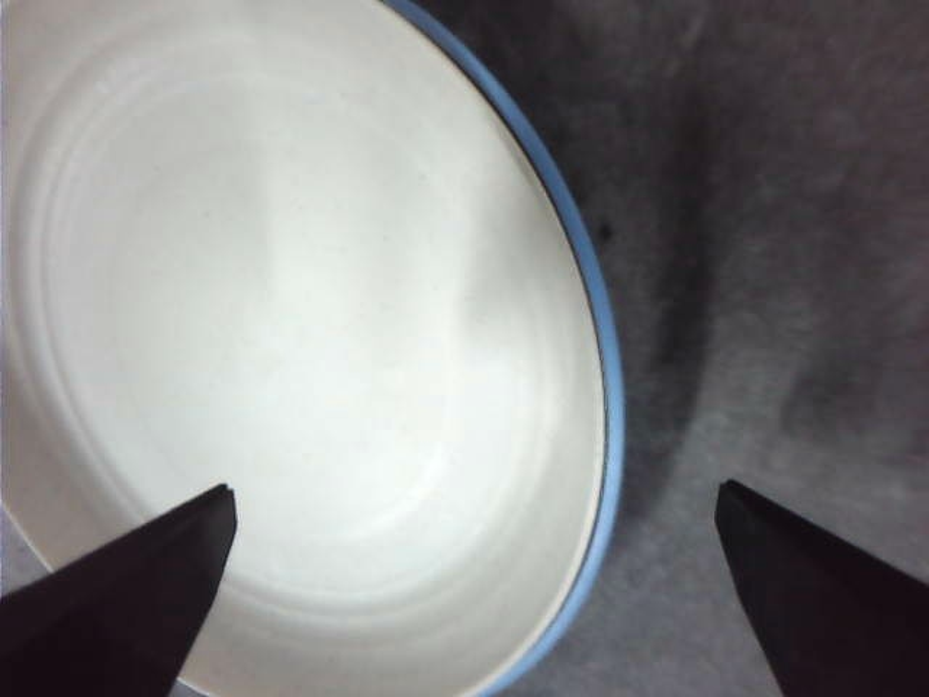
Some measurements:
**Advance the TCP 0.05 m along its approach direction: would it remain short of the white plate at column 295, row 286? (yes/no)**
Yes.

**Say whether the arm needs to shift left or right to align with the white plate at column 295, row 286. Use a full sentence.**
Aligning the TCP with the white plate at column 295, row 286 requires a shift to the left.

